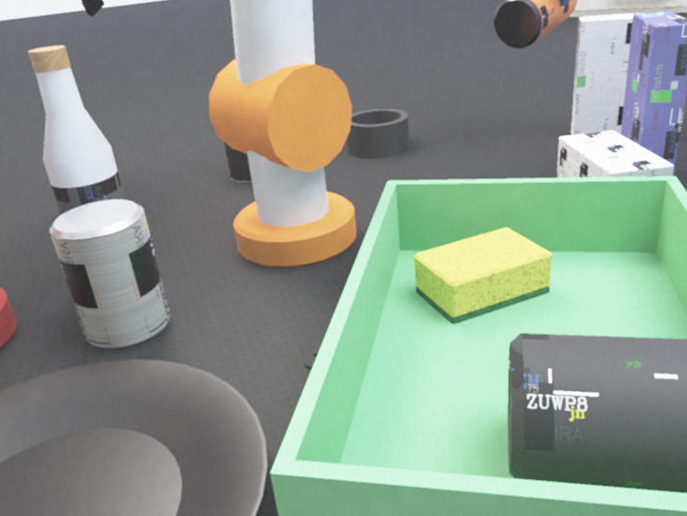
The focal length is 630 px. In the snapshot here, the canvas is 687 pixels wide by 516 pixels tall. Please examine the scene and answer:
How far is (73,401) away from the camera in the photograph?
1.516ft

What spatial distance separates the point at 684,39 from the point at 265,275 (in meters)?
0.478

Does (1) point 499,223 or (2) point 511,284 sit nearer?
(2) point 511,284

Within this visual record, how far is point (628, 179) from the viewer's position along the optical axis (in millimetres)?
569

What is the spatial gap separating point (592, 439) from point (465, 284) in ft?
0.671

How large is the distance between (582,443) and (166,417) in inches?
10.74

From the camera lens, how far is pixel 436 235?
631 millimetres

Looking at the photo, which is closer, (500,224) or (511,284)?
(511,284)

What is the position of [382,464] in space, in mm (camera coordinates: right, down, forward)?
(24, 127, 392)

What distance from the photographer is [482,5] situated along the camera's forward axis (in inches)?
95.92

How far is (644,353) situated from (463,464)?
4.95 inches

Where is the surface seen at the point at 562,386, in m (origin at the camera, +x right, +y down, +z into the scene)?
(0.111, 0.065, 0.323)

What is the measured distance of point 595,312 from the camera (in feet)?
1.690

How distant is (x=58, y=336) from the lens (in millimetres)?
568

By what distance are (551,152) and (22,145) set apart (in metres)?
0.943

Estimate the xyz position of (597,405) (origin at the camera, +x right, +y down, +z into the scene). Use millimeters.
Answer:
(126, 73, 316)

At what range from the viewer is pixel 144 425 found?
0.441 meters

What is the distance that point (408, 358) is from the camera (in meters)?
0.485

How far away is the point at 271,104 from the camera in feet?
1.842

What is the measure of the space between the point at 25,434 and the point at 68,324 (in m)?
0.158
